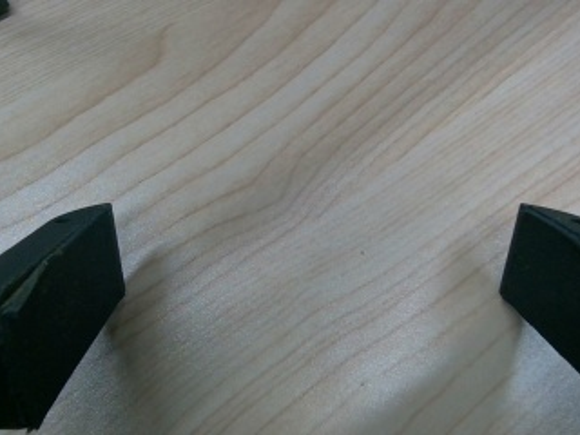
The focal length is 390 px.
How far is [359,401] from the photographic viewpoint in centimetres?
12.0

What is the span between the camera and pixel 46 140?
152 mm

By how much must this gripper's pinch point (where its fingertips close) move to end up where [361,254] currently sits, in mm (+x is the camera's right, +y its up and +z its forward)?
(18, -5, 25)

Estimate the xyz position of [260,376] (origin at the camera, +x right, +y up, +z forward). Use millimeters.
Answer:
(-9, -49, 122)

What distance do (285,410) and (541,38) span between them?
0.635ft

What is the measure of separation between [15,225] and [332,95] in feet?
0.43

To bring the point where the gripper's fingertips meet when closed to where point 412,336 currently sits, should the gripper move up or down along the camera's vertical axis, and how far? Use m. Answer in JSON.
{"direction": "down", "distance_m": 0.031}

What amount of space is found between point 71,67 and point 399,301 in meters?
0.16

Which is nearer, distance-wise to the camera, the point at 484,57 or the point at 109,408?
the point at 109,408

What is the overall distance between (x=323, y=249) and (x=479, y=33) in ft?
0.43

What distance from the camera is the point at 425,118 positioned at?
6.39 inches

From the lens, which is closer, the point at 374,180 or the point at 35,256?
the point at 35,256

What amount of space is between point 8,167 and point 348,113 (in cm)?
13.5

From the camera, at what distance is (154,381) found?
0.393 feet

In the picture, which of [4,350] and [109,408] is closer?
[4,350]

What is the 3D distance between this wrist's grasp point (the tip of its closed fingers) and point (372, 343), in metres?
0.04

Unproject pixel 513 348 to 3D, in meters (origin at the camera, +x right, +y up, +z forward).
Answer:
(0.072, -0.042, 0.128)

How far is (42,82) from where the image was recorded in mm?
163

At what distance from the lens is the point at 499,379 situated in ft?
0.41

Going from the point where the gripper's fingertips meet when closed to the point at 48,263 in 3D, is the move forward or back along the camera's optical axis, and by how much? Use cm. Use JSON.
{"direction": "back", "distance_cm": 3.7}

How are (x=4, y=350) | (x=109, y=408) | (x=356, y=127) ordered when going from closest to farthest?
(x=4, y=350) → (x=109, y=408) → (x=356, y=127)

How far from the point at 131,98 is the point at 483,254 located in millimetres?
149

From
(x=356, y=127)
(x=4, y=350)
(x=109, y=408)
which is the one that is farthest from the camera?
(x=356, y=127)

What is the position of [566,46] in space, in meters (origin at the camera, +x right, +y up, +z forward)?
(0.126, 0.078, 0.181)

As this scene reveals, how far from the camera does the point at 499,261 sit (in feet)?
0.46

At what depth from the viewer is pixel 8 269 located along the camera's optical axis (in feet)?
0.24

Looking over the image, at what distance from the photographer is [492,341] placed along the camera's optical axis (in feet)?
0.42
